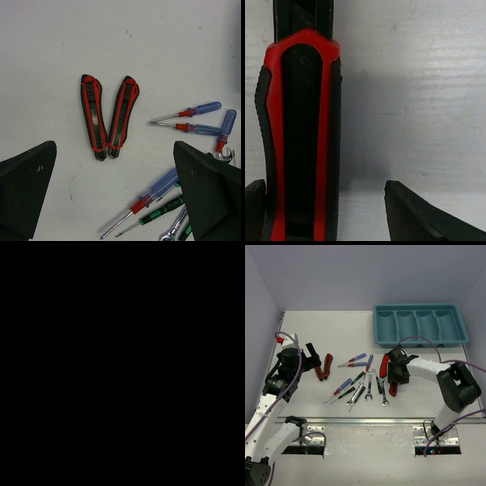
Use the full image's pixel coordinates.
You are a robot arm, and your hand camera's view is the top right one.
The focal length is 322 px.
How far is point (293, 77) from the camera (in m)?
0.113
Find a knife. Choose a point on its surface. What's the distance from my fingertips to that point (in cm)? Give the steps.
Where the fingertips would meet: pixel (323, 190), depth ≈ 14.9 cm
Knife: pixel (300, 163), depth ≈ 12.7 cm
Ahead = object depth - fingertip depth = 12.7 - 14.9 = -2.2 cm
Right of the fingertips ≈ -0.9 cm
Down from the fingertips ≈ -1.4 cm
Straight-line distance = √(ahead² + right² + down²) = √((-2.2)² + (-0.9)² + (-1.4)²) = 2.8 cm
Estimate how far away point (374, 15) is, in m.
0.116
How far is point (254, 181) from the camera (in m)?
0.156
